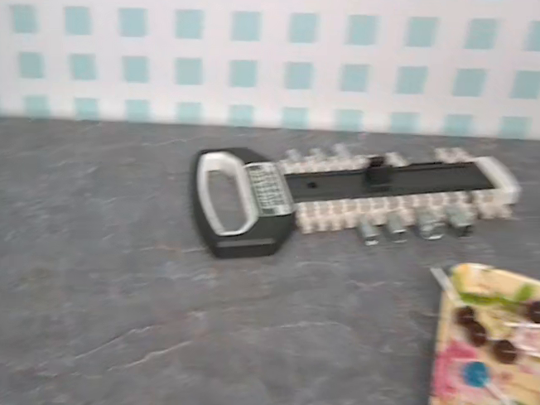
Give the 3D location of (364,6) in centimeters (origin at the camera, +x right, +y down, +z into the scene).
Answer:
(9.1, -18.8, 57.5)

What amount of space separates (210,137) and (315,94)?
0.132m

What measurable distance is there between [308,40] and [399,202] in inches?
7.89

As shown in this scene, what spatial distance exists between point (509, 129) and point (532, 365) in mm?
340

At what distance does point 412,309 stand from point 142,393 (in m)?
0.197

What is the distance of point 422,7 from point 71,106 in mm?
393

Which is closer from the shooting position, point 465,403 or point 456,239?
point 465,403

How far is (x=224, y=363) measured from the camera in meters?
0.364

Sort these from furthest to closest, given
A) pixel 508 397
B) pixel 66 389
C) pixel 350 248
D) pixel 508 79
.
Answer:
pixel 508 79 → pixel 350 248 → pixel 508 397 → pixel 66 389

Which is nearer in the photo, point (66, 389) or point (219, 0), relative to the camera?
point (66, 389)

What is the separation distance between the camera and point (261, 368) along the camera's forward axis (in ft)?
1.195

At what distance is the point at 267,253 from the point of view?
1.453 ft

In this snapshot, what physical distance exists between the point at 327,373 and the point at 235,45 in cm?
35.0

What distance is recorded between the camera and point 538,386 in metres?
0.370

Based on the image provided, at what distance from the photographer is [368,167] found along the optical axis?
0.505m

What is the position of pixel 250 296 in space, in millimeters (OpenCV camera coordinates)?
(-17, 63, 409)

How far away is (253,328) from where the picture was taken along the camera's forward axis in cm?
38.7

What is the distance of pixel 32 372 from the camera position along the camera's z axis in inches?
13.43

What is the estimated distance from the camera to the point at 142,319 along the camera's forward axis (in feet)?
1.256

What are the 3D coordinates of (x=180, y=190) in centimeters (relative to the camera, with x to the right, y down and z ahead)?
(-8.4, -1.2, 49.9)

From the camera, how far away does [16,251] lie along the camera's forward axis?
420 mm

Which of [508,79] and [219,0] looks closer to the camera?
[219,0]

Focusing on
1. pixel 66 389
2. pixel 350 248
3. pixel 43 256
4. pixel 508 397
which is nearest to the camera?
pixel 66 389
